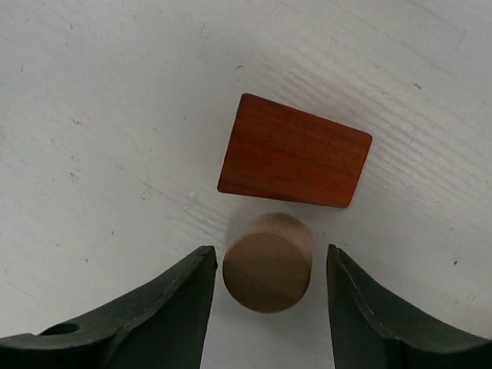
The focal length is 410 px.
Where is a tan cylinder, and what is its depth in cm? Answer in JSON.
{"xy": [267, 268], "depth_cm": 13.5}
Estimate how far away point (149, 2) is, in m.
0.152
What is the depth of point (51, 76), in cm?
16.0
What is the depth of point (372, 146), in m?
0.154
